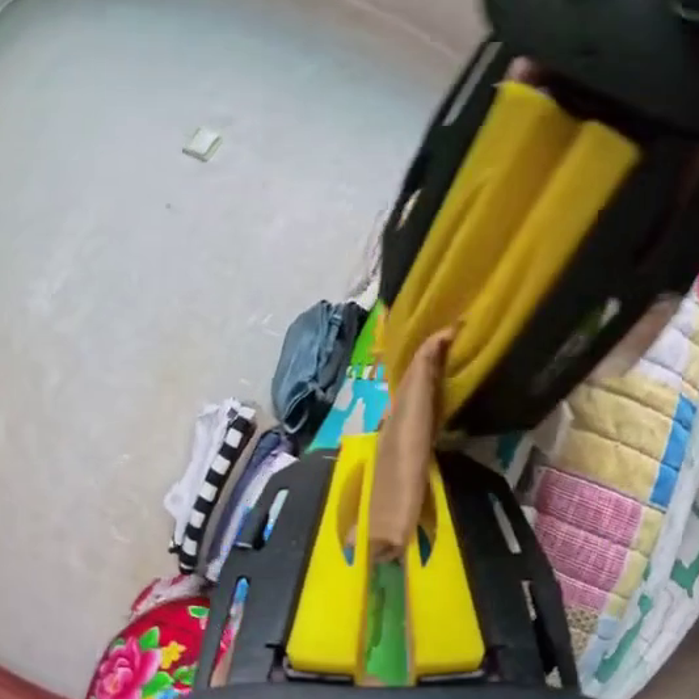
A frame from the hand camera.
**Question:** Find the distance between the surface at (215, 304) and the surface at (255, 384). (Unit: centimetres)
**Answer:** approx. 31.0 cm

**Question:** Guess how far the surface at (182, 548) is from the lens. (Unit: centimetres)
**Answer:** approx. 80.7 cm

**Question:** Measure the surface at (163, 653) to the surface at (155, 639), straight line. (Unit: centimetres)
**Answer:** approx. 7.8 cm

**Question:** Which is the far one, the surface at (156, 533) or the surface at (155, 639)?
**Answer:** the surface at (156, 533)

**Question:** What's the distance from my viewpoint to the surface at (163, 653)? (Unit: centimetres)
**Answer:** approx. 69.9 cm

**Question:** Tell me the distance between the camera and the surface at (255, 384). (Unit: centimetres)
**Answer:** approx. 128.0 cm

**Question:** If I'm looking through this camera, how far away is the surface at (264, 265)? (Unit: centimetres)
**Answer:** approx. 131.5 cm

